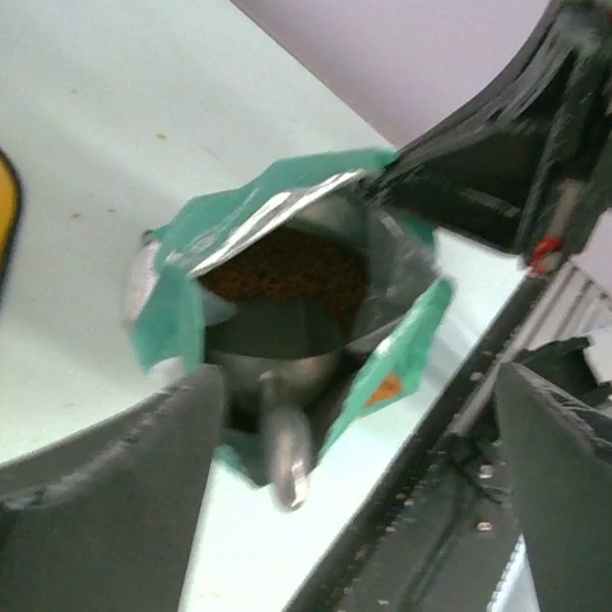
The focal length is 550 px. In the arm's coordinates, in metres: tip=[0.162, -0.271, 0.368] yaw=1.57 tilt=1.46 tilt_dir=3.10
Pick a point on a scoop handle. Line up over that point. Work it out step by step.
Scoop handle: at (282, 420)
Going straight down, the gripper lands at: (295, 448)
Error right in the picture ≈ -0.004 m
Error up in the picture ≈ 0.012 m
Picture right, in the arm's axes = (cos(yaw), sin(yaw)) = (cos(1.57), sin(1.57)) = (0.001, 1.000)
Picture up, in the arm's axes = (-sin(yaw), cos(yaw)) = (-1.000, 0.001)
Move = error right × picture right + error up × picture up = -0.004 × (0.001, 1.000) + 0.012 × (-1.000, 0.001) = (-0.012, -0.004) m
New position = tip + move = (0.162, -0.271) + (-0.012, -0.004) = (0.150, -0.275) m
Distance to move = √((-0.012)² + (-0.004)²) = 0.013 m
Lined up to begin with (within 0.02 m)? 0.013 < 0.02, so yes
